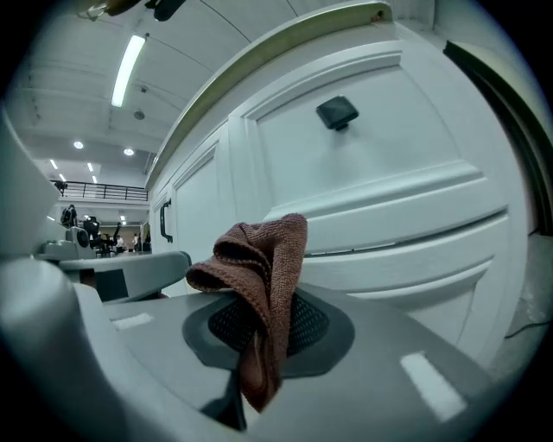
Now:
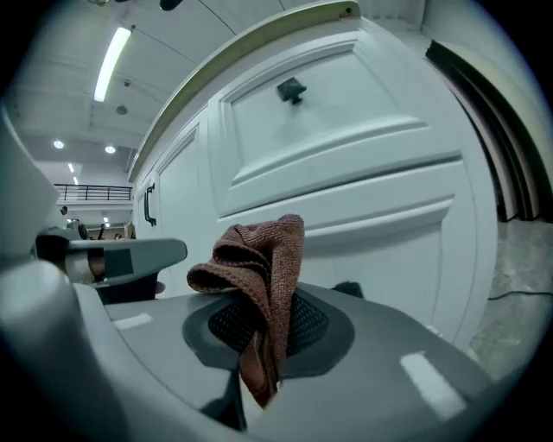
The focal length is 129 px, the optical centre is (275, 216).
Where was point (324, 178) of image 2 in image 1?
[376, 237]
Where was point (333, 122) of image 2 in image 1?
[389, 162]
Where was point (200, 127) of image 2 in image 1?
[220, 145]
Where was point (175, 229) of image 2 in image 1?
[193, 251]
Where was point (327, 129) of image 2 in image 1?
[381, 171]
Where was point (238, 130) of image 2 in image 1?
[268, 157]
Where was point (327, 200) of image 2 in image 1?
[376, 263]
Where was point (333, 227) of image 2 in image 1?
[377, 291]
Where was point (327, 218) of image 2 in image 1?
[373, 282]
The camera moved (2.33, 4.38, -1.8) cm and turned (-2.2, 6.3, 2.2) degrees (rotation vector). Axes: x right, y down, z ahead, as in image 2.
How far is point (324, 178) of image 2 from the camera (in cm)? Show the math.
In image 1: (376, 237)
Lens distortion: too large to triangulate
Estimated depth ≈ 10.9 cm
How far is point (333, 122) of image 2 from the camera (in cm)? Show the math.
In image 1: (389, 162)
Lens distortion: too large to triangulate
Estimated depth ≈ 10.7 cm
